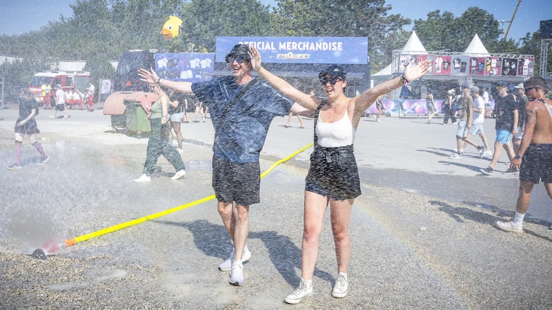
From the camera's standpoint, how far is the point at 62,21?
2734 inches

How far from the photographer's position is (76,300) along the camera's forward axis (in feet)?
11.1

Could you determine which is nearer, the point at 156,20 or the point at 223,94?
the point at 223,94

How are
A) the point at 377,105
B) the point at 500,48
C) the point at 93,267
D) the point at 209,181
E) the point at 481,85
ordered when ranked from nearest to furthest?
the point at 93,267
the point at 209,181
the point at 377,105
the point at 481,85
the point at 500,48

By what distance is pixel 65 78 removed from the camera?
125ft

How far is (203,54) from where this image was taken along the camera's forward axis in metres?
30.8

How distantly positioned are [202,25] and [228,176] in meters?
53.1

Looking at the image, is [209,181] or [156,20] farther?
[156,20]

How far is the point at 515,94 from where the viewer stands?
394 inches

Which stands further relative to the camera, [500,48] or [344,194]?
[500,48]

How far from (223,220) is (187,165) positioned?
20.1ft

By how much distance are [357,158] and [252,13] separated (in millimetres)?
46845

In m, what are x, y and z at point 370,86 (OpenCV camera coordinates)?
(6.74, -4.88, 34.59)

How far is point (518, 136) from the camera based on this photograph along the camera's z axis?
9.53 meters

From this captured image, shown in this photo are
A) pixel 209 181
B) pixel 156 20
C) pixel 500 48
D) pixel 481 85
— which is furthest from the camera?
pixel 156 20

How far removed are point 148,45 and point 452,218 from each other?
62.0 meters

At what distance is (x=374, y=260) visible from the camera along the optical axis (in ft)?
14.6

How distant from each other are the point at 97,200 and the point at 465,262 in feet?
15.5

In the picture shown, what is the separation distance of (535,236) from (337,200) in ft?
10.1

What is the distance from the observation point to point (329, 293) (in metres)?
3.68

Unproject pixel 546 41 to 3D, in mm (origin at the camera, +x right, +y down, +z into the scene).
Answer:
(17676, -7427, 31844)

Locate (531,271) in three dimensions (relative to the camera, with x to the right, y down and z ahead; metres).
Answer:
(2.25, 1.02, 4.28)

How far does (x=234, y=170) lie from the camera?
12.8 feet
